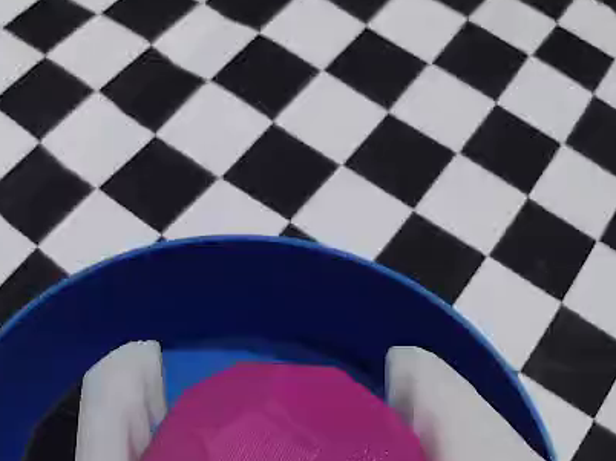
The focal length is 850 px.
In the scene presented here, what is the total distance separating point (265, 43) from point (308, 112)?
25 millimetres

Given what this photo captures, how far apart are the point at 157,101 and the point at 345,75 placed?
4.8 cm

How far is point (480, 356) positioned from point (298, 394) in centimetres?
5.2

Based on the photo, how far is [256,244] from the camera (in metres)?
0.140

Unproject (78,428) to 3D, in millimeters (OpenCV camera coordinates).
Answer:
(-27, 23, 94)

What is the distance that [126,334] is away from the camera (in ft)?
0.514

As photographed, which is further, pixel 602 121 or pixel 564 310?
pixel 602 121

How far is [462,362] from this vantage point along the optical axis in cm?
13.8

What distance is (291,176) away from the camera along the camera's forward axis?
0.634 feet

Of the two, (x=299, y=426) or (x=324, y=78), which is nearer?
(x=299, y=426)

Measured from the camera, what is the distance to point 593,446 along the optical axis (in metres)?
0.162

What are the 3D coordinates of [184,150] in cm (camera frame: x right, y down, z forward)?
(-2.9, -1.9, 19.6)

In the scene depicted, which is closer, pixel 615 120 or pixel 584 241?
pixel 584 241

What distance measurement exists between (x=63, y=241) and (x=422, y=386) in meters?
0.108

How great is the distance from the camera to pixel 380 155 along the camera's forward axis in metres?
0.198

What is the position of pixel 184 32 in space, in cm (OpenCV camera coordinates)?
(-3.2, -5.2, 21.5)

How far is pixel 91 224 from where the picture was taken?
0.184 meters

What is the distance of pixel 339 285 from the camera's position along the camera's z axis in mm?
145

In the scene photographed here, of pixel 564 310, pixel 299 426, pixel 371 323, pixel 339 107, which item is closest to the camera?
pixel 299 426

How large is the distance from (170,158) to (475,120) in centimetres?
7.5

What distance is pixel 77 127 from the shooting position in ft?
0.647

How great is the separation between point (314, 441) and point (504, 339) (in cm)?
9.9

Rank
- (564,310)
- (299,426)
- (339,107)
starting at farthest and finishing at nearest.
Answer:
(339,107), (564,310), (299,426)
